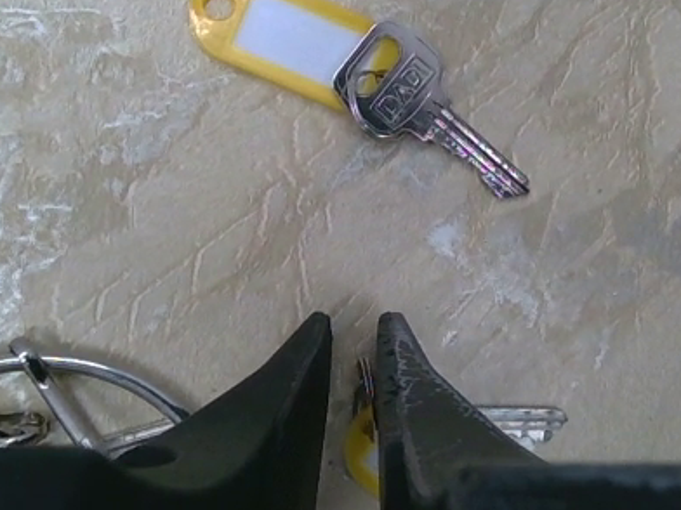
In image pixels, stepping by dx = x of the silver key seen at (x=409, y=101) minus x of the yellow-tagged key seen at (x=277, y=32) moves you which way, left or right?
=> Right.
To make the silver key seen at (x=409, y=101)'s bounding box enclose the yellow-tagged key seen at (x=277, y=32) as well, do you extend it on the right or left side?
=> Left.
